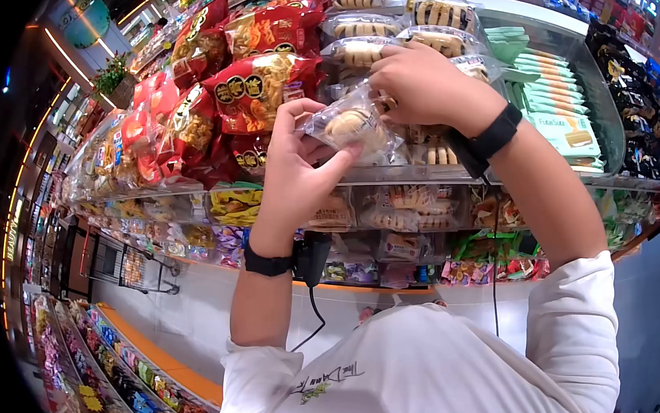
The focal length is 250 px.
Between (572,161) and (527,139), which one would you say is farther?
(572,161)

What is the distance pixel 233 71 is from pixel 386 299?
57.42 inches

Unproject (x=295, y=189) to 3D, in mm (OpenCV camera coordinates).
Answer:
(-33, -16, 233)

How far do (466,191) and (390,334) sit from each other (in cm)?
33.8

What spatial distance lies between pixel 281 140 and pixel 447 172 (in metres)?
0.227

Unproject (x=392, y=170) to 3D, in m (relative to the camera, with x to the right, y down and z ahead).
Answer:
(0.099, -0.057, 0.375)

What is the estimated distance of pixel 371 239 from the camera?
2.850ft

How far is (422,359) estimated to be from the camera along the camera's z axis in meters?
0.245

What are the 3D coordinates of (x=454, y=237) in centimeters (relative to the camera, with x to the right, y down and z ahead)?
(38.6, 9.8, 68.9)

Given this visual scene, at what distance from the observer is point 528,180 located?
0.176 m

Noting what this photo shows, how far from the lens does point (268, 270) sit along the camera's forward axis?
0.863 feet

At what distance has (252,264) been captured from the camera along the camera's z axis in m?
0.262

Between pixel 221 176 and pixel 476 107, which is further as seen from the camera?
pixel 221 176

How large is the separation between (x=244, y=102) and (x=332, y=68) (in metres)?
0.177

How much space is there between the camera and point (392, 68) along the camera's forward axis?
0.754ft

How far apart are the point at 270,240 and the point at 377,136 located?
0.164m

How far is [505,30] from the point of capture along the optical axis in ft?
0.766

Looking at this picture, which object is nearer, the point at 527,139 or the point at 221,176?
the point at 527,139

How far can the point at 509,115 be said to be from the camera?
170 mm

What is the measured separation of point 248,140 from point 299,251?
0.539 ft

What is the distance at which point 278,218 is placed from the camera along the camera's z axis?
0.794 feet
